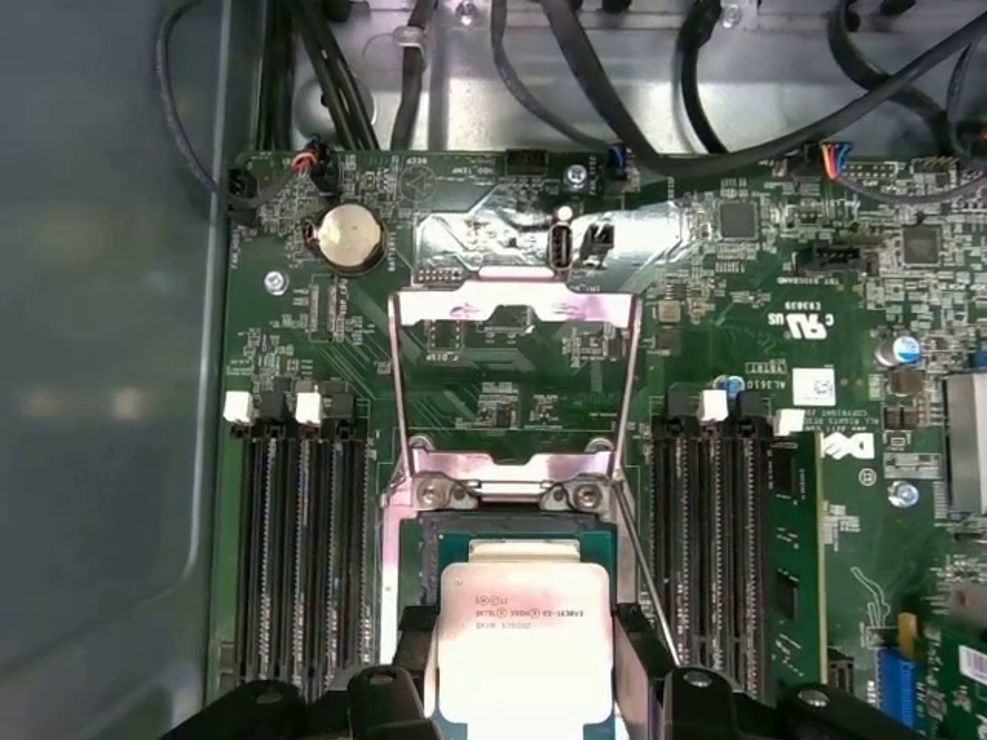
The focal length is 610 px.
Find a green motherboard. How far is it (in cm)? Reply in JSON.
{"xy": [810, 543], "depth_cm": 15.7}
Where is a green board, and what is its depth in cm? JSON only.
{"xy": [512, 386], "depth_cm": 19.0}
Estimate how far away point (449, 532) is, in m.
0.158
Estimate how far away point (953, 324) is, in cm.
19.0
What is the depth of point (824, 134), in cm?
18.6
